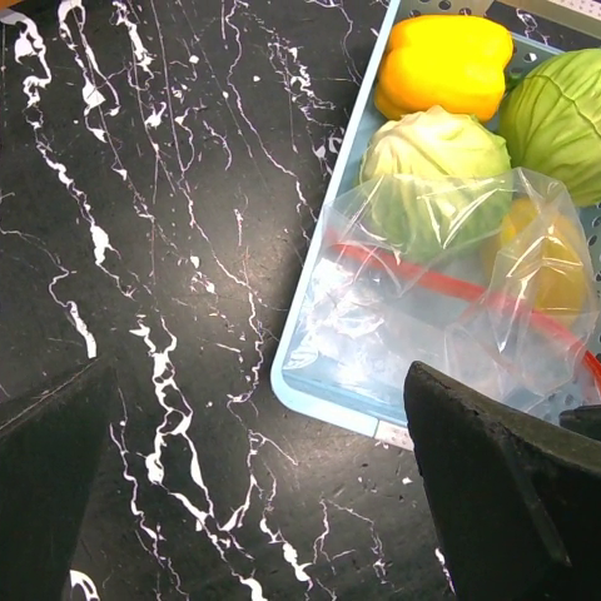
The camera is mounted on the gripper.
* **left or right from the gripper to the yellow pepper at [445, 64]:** Right.
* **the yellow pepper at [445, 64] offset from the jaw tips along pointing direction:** 24 centimeters.
